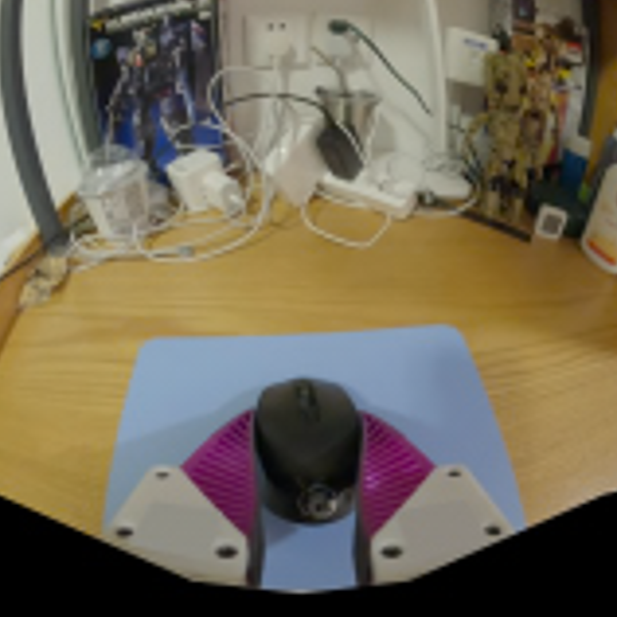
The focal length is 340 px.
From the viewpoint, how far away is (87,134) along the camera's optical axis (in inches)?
15.32

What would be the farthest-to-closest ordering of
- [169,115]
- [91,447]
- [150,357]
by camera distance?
[169,115] → [150,357] → [91,447]

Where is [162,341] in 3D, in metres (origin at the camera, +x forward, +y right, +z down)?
(0.264, -0.120, 0.029)

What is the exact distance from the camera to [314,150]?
14.81 inches

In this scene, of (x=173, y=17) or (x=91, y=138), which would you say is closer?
(x=173, y=17)

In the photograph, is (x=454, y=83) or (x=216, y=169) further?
(x=454, y=83)

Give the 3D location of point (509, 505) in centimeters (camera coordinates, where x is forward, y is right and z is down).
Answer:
(16.1, 12.9, 13.0)

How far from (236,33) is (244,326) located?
417 mm

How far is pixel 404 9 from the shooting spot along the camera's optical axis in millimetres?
339

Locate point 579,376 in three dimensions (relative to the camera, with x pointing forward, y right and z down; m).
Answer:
(0.226, 0.242, 0.067)

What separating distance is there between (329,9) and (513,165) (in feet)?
1.127

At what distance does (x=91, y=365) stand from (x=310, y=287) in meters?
0.208

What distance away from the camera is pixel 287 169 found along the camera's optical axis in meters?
0.364

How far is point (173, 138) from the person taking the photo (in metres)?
0.401

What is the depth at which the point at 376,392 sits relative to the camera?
0.232m

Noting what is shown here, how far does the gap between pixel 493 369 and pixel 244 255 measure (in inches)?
10.23

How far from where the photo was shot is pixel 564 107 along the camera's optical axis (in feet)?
1.218

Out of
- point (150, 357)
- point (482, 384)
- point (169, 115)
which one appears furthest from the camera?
point (169, 115)

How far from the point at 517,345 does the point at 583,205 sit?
354mm

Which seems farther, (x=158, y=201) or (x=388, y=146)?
(x=388, y=146)

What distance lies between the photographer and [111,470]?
184 mm

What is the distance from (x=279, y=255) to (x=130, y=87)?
12.35 inches

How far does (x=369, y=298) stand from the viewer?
0.982 feet
